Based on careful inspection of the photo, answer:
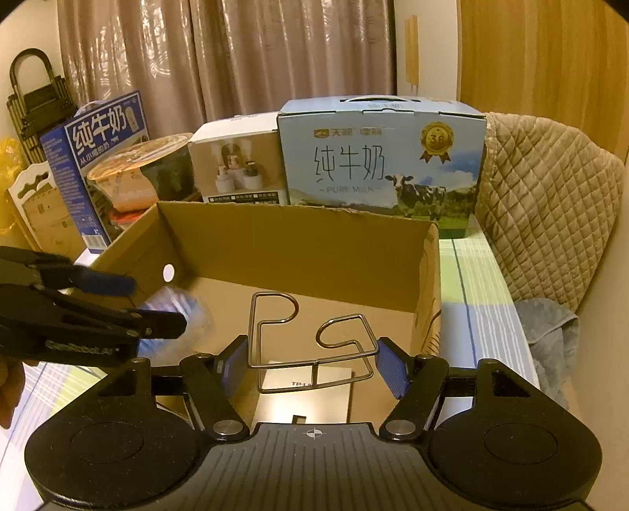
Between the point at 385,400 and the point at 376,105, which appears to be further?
the point at 376,105

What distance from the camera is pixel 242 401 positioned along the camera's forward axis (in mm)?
267

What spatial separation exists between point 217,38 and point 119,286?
130.6 cm

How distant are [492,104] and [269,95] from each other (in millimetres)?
1095

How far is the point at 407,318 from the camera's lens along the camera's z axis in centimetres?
32.7

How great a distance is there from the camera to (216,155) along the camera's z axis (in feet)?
1.190

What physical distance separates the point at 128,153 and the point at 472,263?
572mm

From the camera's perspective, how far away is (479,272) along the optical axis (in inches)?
14.65

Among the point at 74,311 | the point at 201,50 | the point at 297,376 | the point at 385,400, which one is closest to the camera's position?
the point at 74,311

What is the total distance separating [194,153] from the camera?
360 mm

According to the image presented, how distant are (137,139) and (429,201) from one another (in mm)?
575

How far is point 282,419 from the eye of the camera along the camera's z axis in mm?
248

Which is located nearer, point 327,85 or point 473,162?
point 473,162

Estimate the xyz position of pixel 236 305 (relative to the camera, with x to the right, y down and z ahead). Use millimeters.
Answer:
(-99, 42, 367)

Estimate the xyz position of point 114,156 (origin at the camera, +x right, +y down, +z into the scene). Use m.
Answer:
(-0.348, -0.202, 0.397)

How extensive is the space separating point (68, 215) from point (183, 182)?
87.4cm

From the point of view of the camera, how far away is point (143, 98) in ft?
3.786

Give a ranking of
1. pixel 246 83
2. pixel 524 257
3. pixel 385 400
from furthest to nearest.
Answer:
pixel 246 83, pixel 524 257, pixel 385 400

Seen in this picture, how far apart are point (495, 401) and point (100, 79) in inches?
77.05

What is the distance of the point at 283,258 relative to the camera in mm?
335

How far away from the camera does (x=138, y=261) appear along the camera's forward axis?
314 millimetres

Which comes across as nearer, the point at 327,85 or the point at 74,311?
the point at 74,311

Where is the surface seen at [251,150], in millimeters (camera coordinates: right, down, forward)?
(-82, -160, 356)
